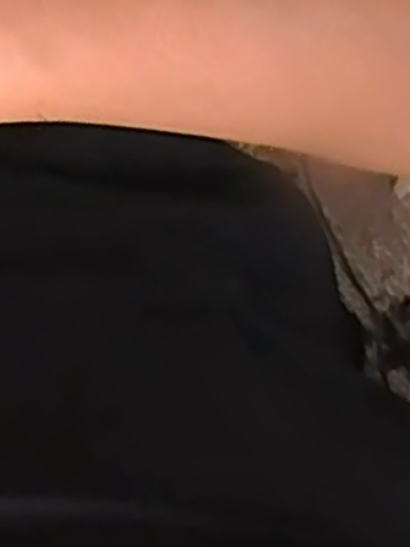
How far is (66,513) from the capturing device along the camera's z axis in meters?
0.472

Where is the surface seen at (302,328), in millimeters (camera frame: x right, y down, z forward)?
(89, 50, 796)

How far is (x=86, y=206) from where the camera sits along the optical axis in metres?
0.633

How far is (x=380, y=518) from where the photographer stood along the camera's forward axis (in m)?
0.637

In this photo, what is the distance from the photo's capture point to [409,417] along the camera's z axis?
81.6 centimetres

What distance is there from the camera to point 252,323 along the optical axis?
28.55 inches

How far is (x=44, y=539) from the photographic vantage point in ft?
1.512

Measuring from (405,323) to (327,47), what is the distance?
1.105m

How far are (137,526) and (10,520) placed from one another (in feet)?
0.232

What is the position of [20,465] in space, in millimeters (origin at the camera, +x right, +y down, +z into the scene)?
(-128, 132, 605)

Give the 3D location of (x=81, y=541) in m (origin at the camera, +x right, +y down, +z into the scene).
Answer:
(-0.066, 0.142, 0.468)

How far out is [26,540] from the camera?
457mm

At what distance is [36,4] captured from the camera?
6.81 inches

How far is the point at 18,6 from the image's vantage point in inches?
6.80
